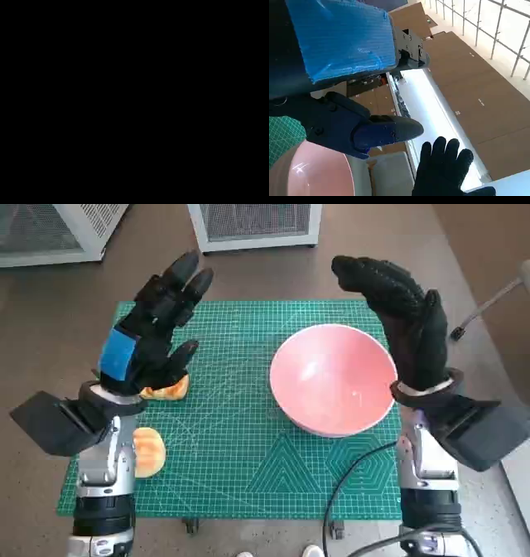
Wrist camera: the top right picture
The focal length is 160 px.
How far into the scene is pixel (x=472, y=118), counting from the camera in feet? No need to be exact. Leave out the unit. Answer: 7
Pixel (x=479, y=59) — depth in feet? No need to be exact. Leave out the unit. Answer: 9
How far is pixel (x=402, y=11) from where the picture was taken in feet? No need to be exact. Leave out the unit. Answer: 11
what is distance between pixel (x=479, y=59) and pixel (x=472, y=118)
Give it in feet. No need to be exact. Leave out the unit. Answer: 4
